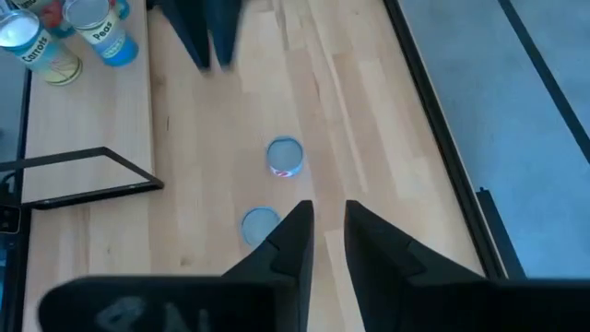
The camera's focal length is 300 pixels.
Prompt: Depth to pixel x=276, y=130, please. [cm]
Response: Somewhere near 55.3 cm.

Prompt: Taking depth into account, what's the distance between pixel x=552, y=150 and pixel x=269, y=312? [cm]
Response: 195.0 cm

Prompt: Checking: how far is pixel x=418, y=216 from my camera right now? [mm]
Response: 509 mm, roughly.

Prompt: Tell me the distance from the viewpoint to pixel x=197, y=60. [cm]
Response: Somewhere near 23.7 cm.

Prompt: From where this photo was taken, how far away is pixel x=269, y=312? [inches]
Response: The camera is 1.5 in from pixel x=269, y=312.

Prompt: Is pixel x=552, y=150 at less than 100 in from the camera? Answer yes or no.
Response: yes

